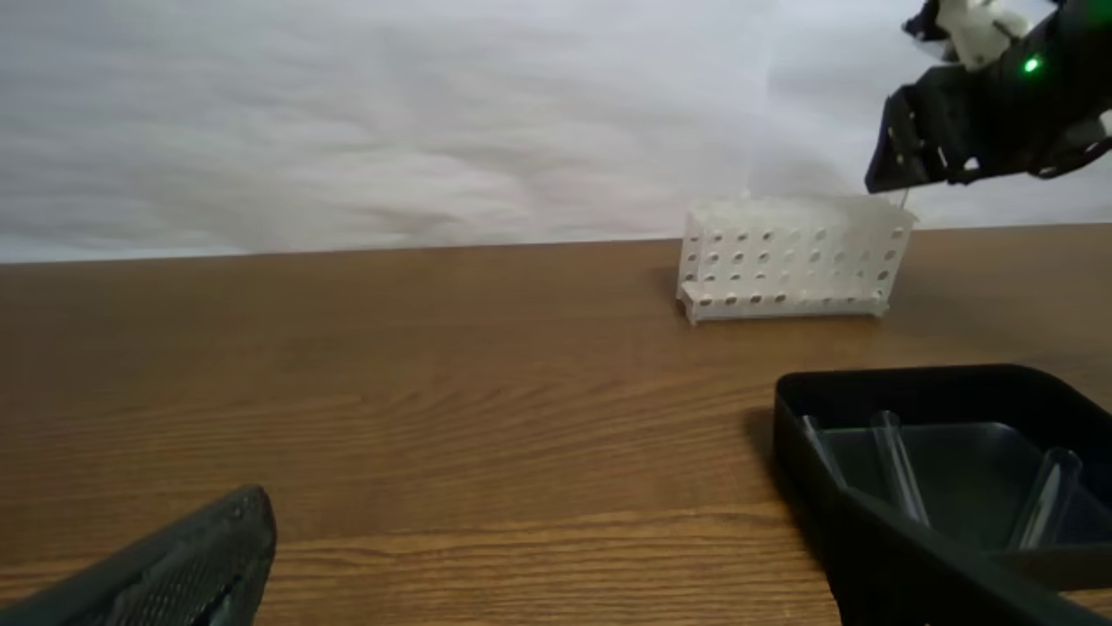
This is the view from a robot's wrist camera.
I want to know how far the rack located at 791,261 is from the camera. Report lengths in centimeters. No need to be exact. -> 47 cm
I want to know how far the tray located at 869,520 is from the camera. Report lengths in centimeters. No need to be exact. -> 8 cm
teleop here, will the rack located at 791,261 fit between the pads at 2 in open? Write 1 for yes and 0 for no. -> 0
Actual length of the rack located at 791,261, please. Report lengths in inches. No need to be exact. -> 8 in
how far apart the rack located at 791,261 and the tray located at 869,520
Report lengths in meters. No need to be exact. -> 0.43 m
